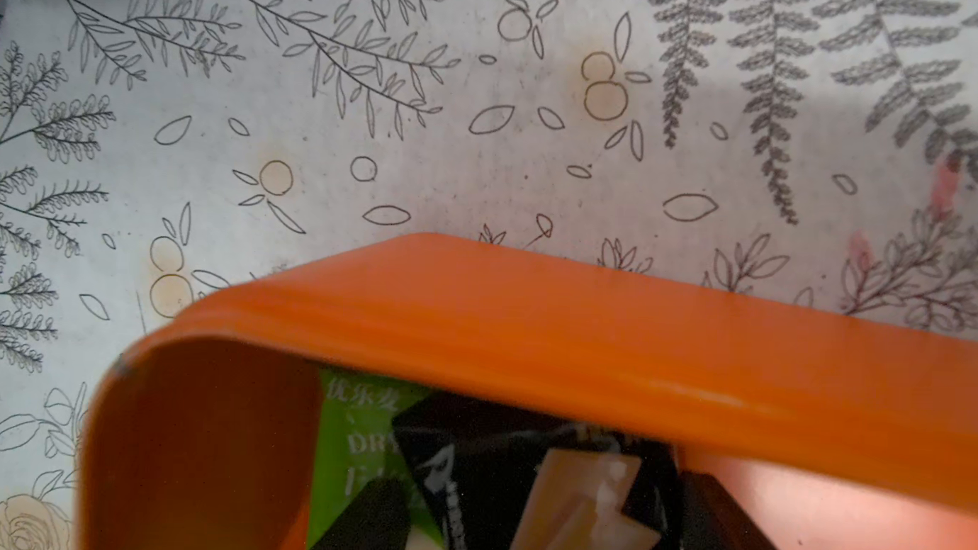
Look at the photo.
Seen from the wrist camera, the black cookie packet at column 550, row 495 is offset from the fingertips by 0.3cm to the right.
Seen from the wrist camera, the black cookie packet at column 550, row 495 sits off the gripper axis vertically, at 1.4cm up.
